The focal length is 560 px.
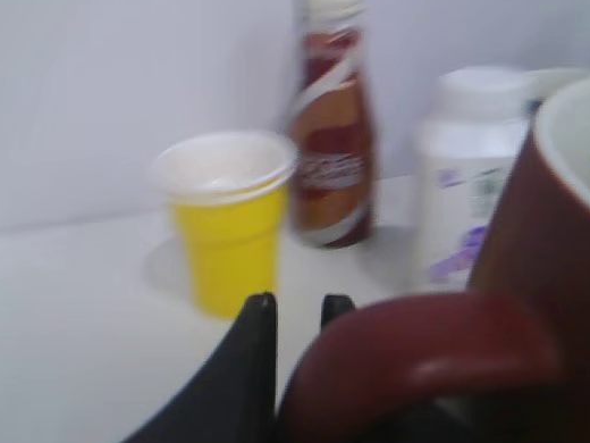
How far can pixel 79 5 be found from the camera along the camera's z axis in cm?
34.2

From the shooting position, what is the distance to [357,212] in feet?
1.164

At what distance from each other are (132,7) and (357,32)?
147mm

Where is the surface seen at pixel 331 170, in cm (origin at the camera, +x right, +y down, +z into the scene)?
(2.2, -3.1, 33.6)

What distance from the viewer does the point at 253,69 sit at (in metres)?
0.389

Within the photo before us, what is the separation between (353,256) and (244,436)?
0.947ft

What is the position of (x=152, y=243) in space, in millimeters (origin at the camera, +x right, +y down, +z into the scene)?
(-98, 15, 383)

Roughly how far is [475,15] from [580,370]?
396 mm

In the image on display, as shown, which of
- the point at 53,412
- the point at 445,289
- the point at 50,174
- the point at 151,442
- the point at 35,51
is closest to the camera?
the point at 151,442

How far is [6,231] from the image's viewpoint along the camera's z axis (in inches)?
16.05

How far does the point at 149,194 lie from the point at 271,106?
0.374 feet

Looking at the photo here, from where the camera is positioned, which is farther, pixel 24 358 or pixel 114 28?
pixel 114 28

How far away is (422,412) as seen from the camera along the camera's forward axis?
75 millimetres

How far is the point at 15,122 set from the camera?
14.61 inches

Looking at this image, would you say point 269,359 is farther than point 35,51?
No

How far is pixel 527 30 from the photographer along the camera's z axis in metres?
0.425

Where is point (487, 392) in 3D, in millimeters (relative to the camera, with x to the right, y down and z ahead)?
(23, 20, 69)

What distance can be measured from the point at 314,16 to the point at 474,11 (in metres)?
0.161

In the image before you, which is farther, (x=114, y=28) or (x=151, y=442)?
(x=114, y=28)

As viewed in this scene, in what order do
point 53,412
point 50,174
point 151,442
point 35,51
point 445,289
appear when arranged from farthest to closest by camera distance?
point 50,174
point 35,51
point 445,289
point 53,412
point 151,442

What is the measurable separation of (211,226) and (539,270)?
0.704ft

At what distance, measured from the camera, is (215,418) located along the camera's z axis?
2.92 inches

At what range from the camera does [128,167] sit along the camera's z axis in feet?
1.328
